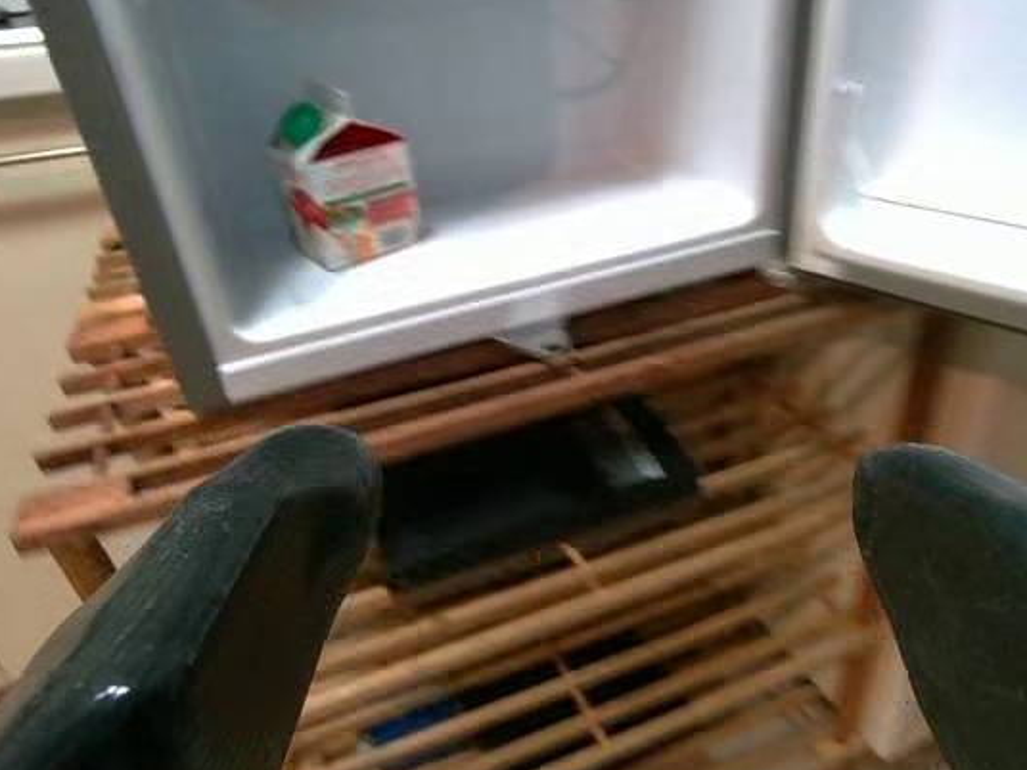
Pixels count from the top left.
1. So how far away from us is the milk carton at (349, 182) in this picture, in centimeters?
48.1 centimeters
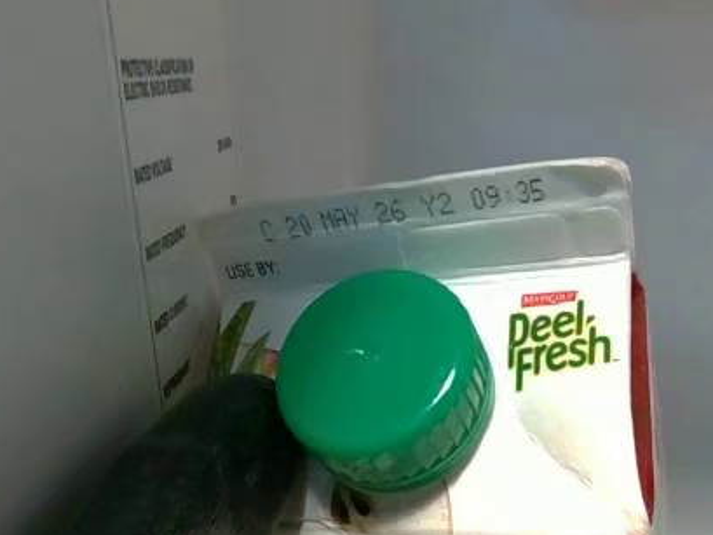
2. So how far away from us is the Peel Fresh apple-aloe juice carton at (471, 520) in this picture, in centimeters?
8.7 centimeters
